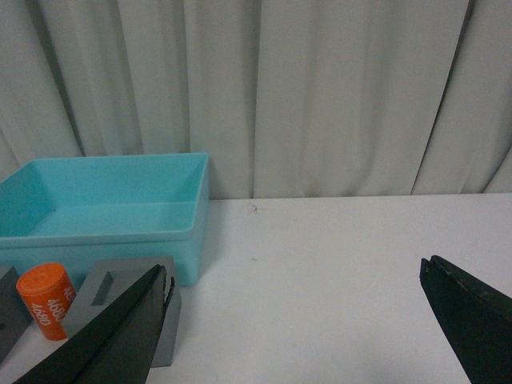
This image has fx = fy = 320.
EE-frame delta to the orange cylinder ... left by 23 centimeters, down by 18 centimeters and forward by 16 centimeters
